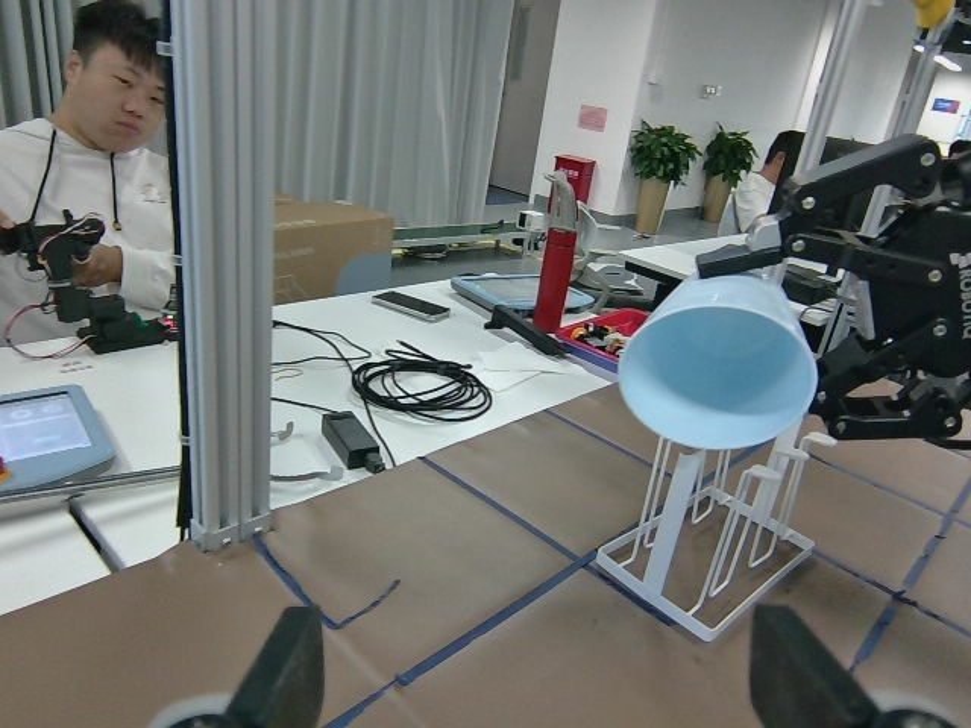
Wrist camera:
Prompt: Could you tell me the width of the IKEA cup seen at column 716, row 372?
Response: About 9.7 centimetres.

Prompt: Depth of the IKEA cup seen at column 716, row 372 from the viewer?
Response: About 38.7 centimetres.

